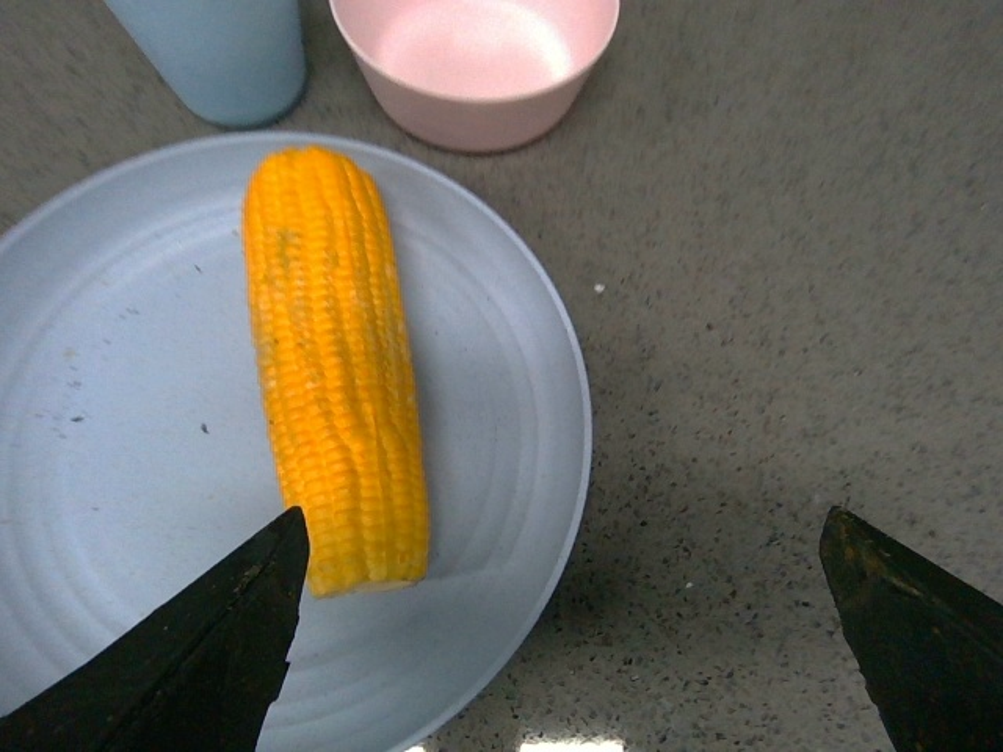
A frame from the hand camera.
### Measuring sideways from the corn, which edge of the frame, right or left, could a ruler reach only in the longest distance?
Right

### Pushing the corn from its left side in the image, would it travel toward the middle or the edge of the photo?
The middle

